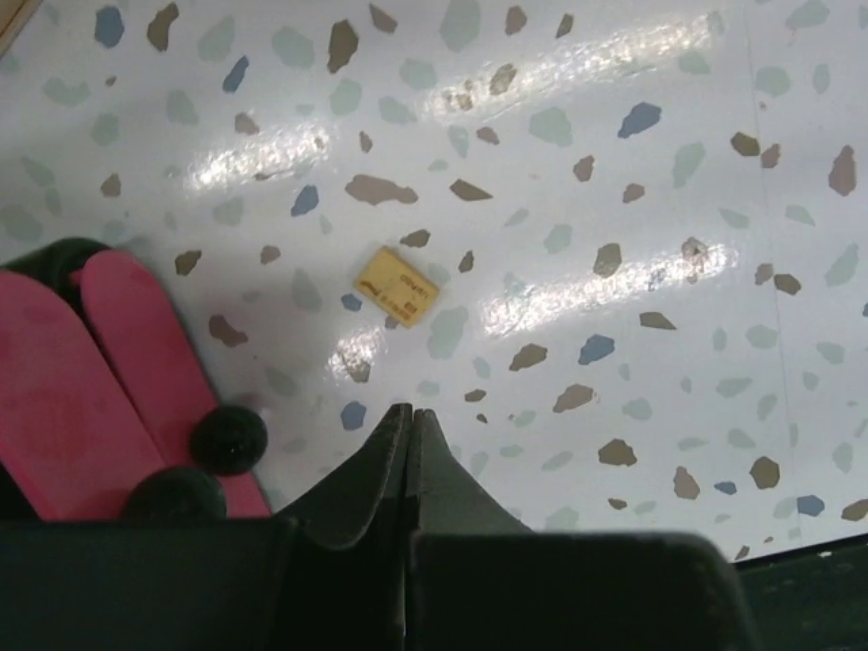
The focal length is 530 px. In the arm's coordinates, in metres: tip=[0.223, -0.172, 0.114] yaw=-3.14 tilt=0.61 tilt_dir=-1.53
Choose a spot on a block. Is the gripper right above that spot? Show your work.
Block: at (396, 285)
Where the gripper would land: (428, 331)
Offset right in the image ≈ -0.013 m
Offset up in the image ≈ 0.023 m
Image right, in the arm's axes = (cos(yaw), sin(yaw)) = (cos(-3.14), sin(-3.14)) = (-1.000, -0.002)
Image up, in the arm's axes = (-sin(yaw), cos(yaw)) = (0.002, -1.000)
Move = offset right × image right + offset up × image up = -0.013 × (-1.000, -0.002) + 0.023 × (0.002, -1.000) = (0.013, -0.023) m
Goal = tip + move = (0.223, -0.172) + (0.013, -0.023) = (0.236, -0.195) m
Distance to move = √(0.013² + (-0.023)²) = 0.026 m
Lined up (within 0.02 m)? 0.026 ≥ 0.02, so no
